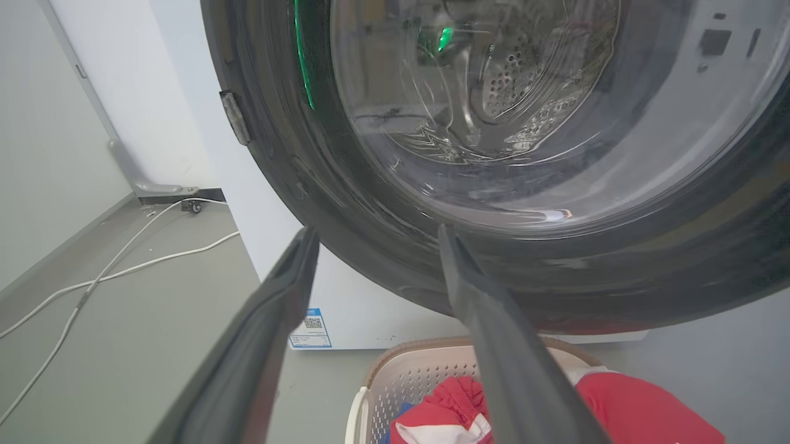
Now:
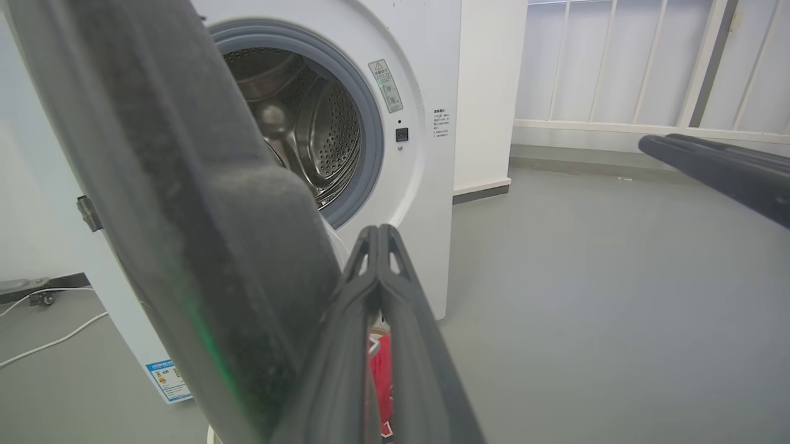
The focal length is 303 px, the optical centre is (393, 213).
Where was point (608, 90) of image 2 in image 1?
out of view
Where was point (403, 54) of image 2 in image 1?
out of view
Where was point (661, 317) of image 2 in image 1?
out of view
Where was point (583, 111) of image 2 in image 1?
out of view
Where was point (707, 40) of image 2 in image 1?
out of view
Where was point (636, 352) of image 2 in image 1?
out of view
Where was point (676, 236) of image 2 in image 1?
out of view
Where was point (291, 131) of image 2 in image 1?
[461, 47]
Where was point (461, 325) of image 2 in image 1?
[655, 352]
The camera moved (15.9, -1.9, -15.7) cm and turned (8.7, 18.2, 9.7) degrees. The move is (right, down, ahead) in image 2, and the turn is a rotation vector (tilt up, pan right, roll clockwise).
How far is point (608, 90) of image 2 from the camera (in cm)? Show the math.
Match in image 1: out of view, so can't triangulate
Depth by eye ≈ 162.1 cm
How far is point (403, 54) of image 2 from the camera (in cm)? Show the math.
Match in image 1: out of view, so can't triangulate
Depth by eye ≈ 45.1 cm
